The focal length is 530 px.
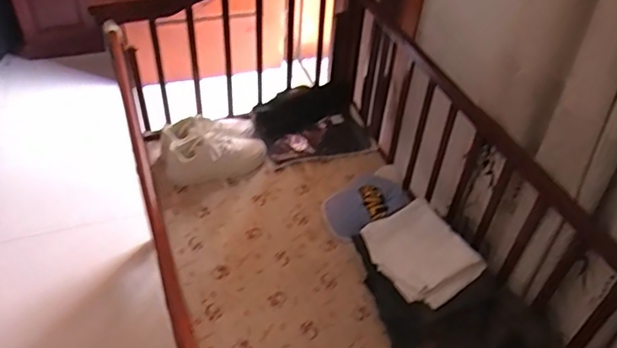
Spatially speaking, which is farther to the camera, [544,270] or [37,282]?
[37,282]

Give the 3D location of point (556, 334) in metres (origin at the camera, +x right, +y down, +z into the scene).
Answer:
(0.481, 0.312, 1.024)

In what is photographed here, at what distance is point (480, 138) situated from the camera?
3.681 ft

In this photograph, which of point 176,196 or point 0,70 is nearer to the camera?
point 176,196

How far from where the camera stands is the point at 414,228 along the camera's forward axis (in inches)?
46.33

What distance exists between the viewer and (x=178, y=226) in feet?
4.254

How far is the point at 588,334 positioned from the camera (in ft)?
3.042

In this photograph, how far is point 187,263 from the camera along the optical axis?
123.2cm

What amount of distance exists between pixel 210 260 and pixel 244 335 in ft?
0.691

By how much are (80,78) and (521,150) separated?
6.740 ft

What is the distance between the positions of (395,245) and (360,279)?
130mm

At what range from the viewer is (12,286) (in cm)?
176.8

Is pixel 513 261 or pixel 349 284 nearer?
pixel 513 261

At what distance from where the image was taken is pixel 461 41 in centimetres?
119.1

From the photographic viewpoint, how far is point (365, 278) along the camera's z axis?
4.012ft

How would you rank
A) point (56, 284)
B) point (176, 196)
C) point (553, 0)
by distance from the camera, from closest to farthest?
point (553, 0) < point (176, 196) < point (56, 284)

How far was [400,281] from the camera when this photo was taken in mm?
1115

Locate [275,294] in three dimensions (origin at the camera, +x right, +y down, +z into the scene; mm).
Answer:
(-76, 273, 1195)

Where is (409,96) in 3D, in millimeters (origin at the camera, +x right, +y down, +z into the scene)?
(263, -203, 1379)

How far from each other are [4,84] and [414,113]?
1.983 m

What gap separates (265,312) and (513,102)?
2.223ft

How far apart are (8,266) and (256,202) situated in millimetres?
1021

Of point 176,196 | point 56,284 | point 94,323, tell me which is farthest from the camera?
point 56,284
